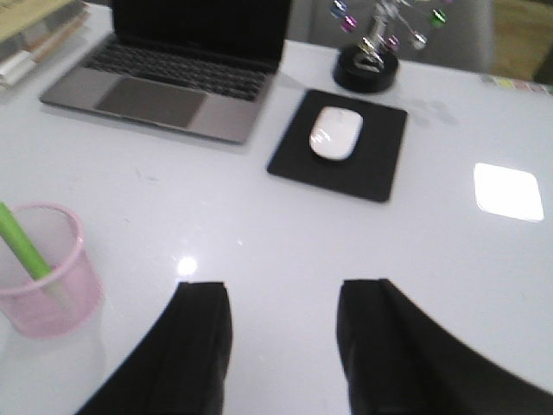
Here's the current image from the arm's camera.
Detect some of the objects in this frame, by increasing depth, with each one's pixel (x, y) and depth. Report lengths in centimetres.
1. green marker: [34, 259], 35.0 cm
2. pink cup: [56, 303], 35.3 cm
3. black mouse pad: [369, 173], 56.2 cm
4. white computer mouse: [334, 134], 57.6 cm
5. book: [13, 69], 60.6 cm
6. black round base ornament: [350, 74], 67.2 cm
7. gray laptop: [206, 67], 67.9 cm

